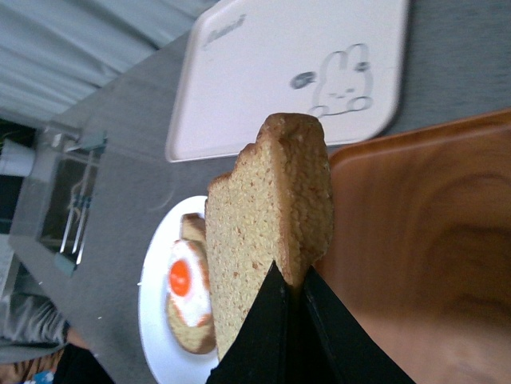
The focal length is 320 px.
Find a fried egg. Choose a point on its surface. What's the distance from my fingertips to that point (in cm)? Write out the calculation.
Where the fingertips would meet: pixel (280, 267), depth ≈ 10.0 cm
Fried egg: pixel (188, 279), depth ≈ 35.0 cm
Forward = object depth - fingertip depth = 35.0 - 10.0 = 25.0 cm
Right of the fingertips ≈ -8.2 cm
Down from the fingertips ≈ 7.0 cm
Straight-line distance = √(forward² + right² + down²) = √(25.0² + (-8.2)² + 7.0²) = 27.2 cm
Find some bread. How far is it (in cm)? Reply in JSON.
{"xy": [270, 208], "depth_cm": 9.5}
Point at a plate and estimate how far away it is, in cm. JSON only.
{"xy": [171, 364], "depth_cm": 37.3}
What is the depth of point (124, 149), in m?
0.71
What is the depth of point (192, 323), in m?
0.35
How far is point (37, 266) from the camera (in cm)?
110.4
